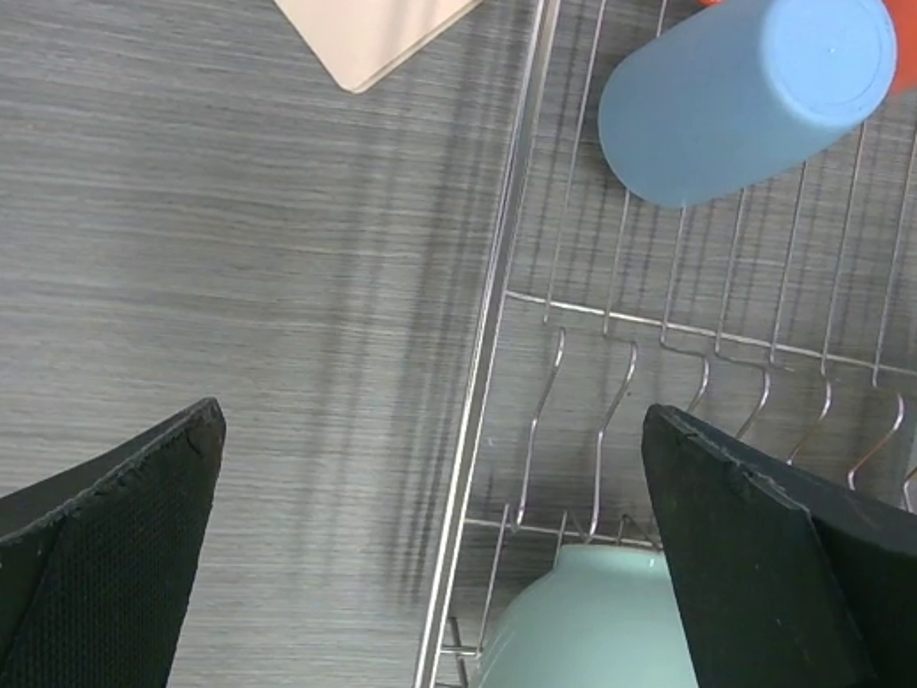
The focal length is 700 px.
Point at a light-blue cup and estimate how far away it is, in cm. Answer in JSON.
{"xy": [769, 73], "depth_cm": 22.1}
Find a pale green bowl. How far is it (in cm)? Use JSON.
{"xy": [589, 651], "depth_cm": 24.8}
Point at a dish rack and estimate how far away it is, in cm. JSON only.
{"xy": [817, 312], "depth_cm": 37.7}
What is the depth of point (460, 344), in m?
0.344
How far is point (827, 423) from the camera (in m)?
0.382
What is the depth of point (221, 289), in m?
0.323
